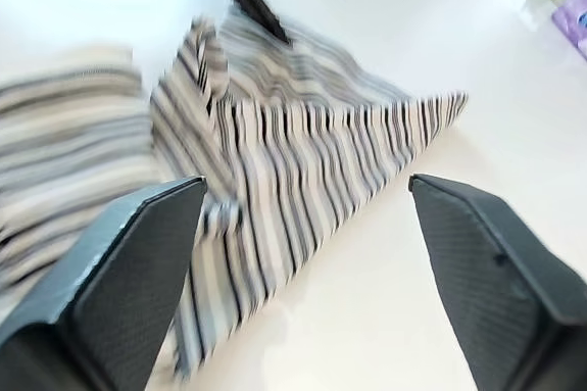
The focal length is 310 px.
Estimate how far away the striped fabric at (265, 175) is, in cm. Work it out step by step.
Real span ~ 16.5 cm
Opposite edges: (167, 75), (327, 239)
Apparent span = sqrt((327 - 167)**2 + (239 - 75)**2) = 229 px
Depth = focal length * real span / apparent span = 310 * 16.5 / 229 = 22.3 cm
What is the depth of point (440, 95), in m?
0.344
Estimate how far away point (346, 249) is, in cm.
21.3
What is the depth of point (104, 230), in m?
0.066
